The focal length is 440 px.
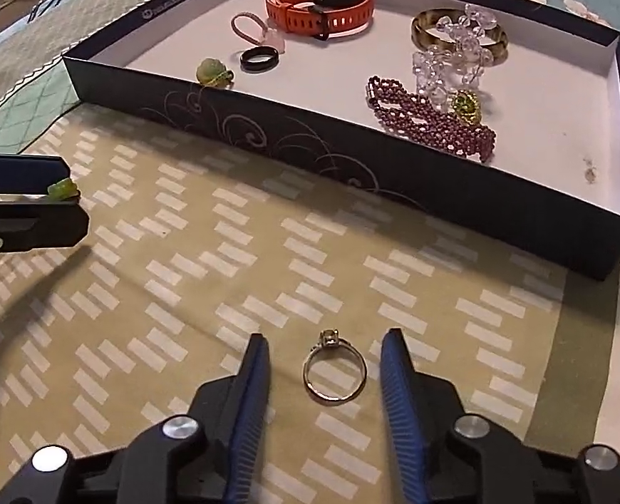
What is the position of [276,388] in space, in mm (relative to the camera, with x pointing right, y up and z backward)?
(-10, -40, -125)

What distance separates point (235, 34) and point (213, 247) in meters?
0.18

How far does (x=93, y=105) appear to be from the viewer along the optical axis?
232mm

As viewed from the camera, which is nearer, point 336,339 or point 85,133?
point 336,339

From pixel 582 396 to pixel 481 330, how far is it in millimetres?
41

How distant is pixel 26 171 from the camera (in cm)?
16.9

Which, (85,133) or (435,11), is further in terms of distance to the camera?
(435,11)

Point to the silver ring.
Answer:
[333,373]

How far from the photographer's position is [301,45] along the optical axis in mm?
246

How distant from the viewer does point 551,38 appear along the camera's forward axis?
0.23 meters

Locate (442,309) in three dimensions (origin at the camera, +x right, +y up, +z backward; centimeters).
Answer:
(4.3, -1.9, -13.7)

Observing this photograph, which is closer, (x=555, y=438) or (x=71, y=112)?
(x=555, y=438)

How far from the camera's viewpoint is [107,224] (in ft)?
0.56

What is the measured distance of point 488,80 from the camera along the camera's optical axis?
216 mm

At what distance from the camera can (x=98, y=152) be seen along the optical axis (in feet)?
0.66

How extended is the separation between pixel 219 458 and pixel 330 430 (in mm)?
49

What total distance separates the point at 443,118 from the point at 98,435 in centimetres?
19.1

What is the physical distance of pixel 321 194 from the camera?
0.17 metres
